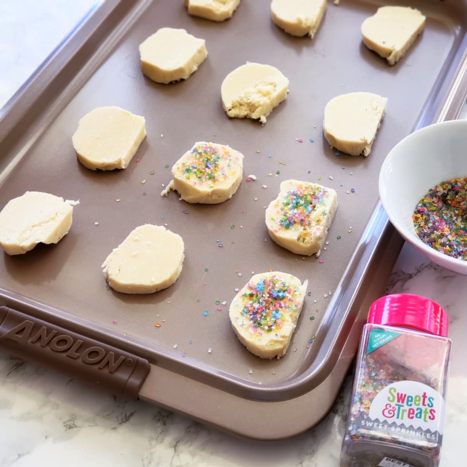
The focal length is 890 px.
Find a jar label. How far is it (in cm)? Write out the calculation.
Pixel: (406, 411)
Opposite edges: (357, 416), (443, 411)
Size in pixels = sqrt((443 - 357)**2 + (416 - 411)**2) = 86 px
Actual size ~ 4.9 cm
Depth = focal length * actual size / size in pixels = 890 * 4.9 / 86 = 50.7 cm
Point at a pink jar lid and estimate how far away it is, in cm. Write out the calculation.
Pixel: (409, 313)
Opposite edges: (370, 306), (448, 320)
Size in pixels = sqrt((448 - 370)**2 + (320 - 306)**2) = 79 px
Actual size ~ 4.9 cm
Depth = focal length * actual size / size in pixels = 890 * 4.9 / 79 = 55.2 cm
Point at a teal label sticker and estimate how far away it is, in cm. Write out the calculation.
Pixel: (380, 338)
Opposite edges: (366, 347), (399, 332)
Size in pixels = sqrt((399 - 366)**2 + (347 - 332)**2) = 36 px
Actual size ~ 2.2 cm
Depth = focal length * actual size / size in pixels = 890 * 2.2 / 36 = 54.4 cm
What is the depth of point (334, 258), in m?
0.64
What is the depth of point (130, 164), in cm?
70.3
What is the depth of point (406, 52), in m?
0.78
